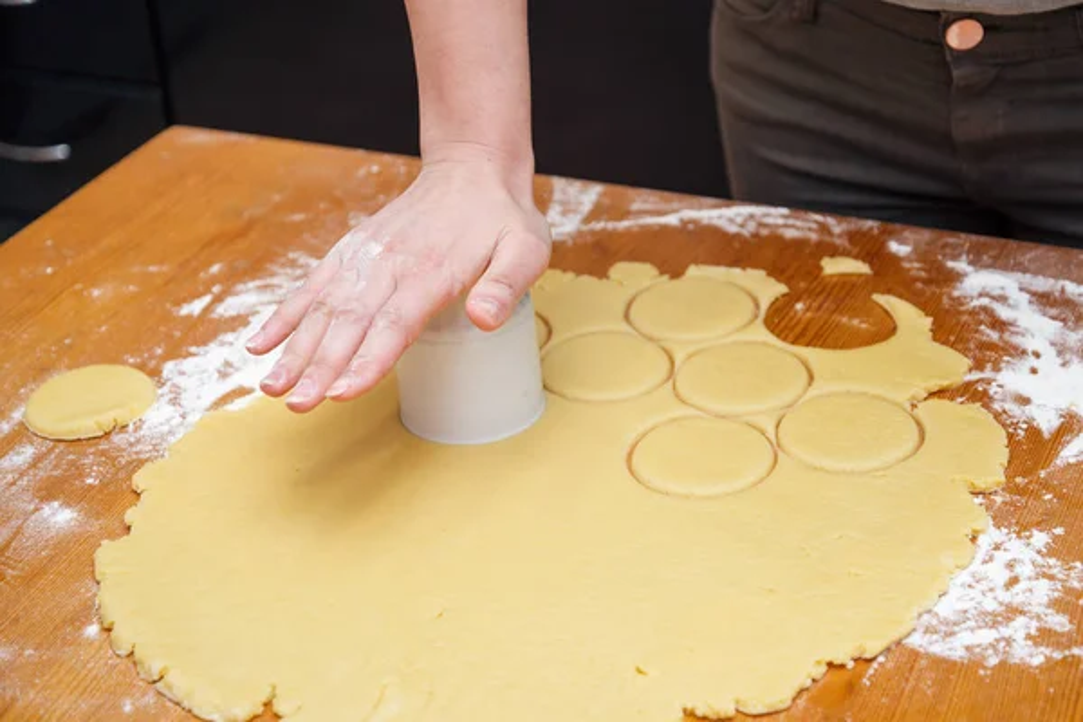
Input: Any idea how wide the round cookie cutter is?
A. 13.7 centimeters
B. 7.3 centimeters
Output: B
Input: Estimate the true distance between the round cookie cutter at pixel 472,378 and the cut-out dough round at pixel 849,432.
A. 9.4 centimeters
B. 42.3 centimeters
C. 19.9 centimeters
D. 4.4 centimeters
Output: C
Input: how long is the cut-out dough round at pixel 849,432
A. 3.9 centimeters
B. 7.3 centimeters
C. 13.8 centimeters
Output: B
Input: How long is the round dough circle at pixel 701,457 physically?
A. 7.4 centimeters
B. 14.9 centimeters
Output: A
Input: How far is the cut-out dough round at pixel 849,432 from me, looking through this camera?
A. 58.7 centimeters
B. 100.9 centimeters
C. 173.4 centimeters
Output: B
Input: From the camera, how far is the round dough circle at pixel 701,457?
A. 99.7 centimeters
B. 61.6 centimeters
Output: A
